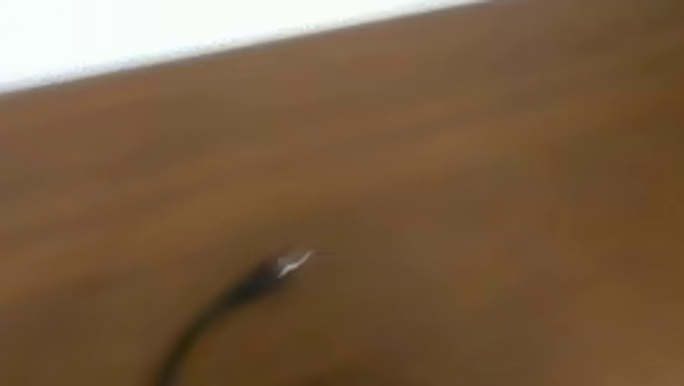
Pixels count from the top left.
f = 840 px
How far off is point <317, 60> from whoever took this picture? Tell me briefly. From the viewpoint of this photo, point <317, 60> is 631 millimeters away.
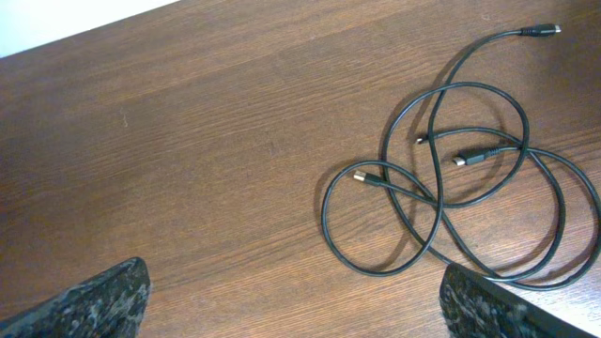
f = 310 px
How far off is point <431, 146> from whoever took this picture? Tell me briefly. From the viewpoint of this photo, point <431, 146> is 368 millimeters away.
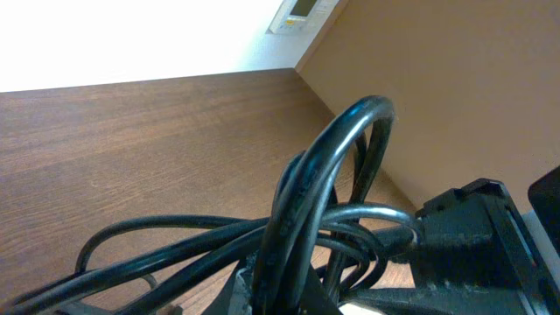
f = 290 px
How far off is point <499, 57> from whoever took this picture? Tell me briefly. From the viewpoint of this photo, point <499, 57> is 653 millimeters away.
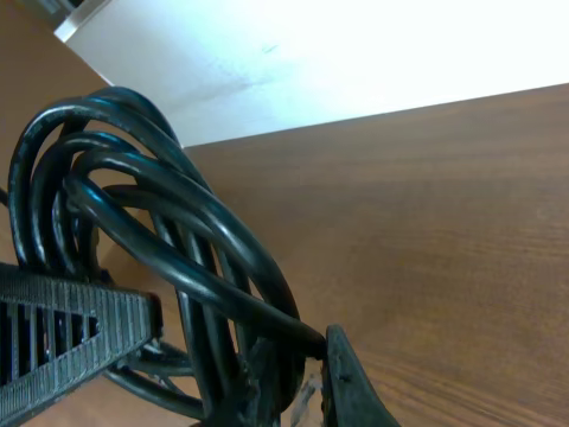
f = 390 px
How far off is point <25, 375> from whoever took this picture? Tell me briefly. From the viewpoint of this photo, point <25, 375> is 115 millimeters away.
